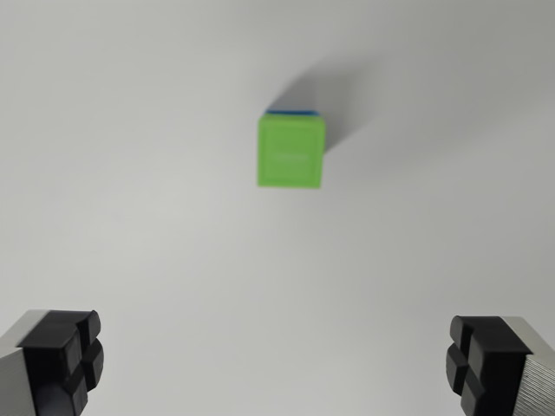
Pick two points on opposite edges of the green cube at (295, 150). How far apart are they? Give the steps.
Real size: about 5.3 cm
Opposite edges: (259, 149), (324, 151)
Size in the image = sqrt((324 - 259)^2 + (151 - 149)^2) = 65 px
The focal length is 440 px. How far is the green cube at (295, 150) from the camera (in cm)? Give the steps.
Depth = focal length * real size / size in the image = 440 * 5.3 / 65 = 35.9 cm
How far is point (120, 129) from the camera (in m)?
0.455
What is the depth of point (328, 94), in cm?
44.3
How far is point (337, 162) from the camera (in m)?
0.462
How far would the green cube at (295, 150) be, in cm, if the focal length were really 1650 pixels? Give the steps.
Depth = focal length * real size / size in the image = 1650 * 5.3 / 65 = 134.5 cm
